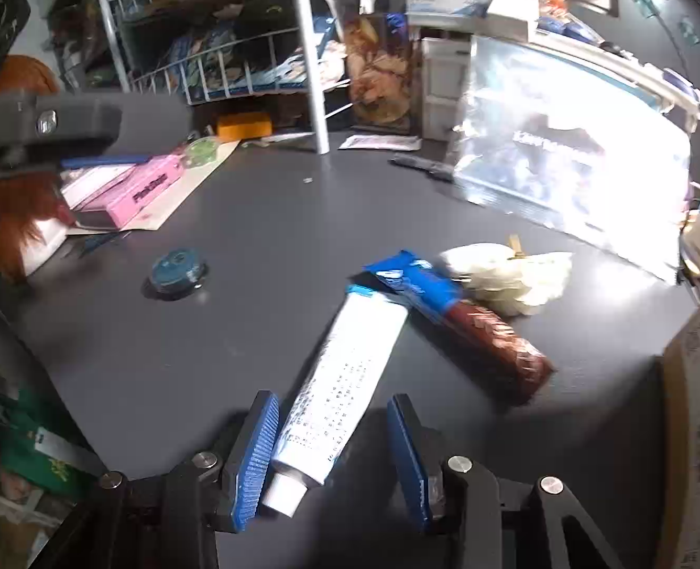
Q1. Looking at this photo, what's the depth of the white tube located at x=345, y=376?
A1. about 5.0 in

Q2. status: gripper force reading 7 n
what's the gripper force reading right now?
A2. the gripper force reading is 7 n.

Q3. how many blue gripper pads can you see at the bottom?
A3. there are two blue gripper pads.

Q4. Next: the small cream cloth pouch located at x=512, y=271 or the spot at pixel x=577, y=140, which is closer to the camera?
A4. the small cream cloth pouch located at x=512, y=271

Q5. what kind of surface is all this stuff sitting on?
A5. it's sitting on a dark grey tabletop.

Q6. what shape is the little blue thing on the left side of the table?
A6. it's round, like a small disc.

